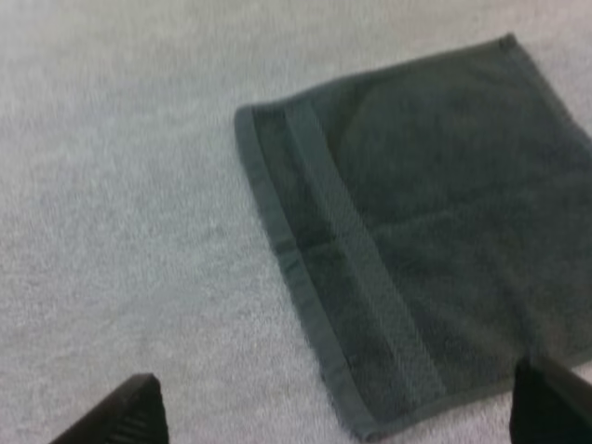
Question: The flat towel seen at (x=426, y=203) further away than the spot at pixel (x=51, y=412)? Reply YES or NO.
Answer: YES

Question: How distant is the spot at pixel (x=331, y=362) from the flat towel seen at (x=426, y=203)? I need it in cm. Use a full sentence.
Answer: The distance from the flat towel seen at (x=426, y=203) to the spot at pixel (x=331, y=362) is 14 cm.

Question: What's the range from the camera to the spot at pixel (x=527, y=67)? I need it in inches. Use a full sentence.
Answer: Seen from the camera, the spot at pixel (x=527, y=67) lies at a depth of 19 in.

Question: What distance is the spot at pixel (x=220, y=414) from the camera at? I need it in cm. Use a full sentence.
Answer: The distance from the camera to the spot at pixel (x=220, y=414) is 35 cm.

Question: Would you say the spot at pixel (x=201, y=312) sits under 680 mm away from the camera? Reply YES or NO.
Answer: YES

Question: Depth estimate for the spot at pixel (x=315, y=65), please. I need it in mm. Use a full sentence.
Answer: In this image, the depth of the spot at pixel (x=315, y=65) is roughly 482 mm.

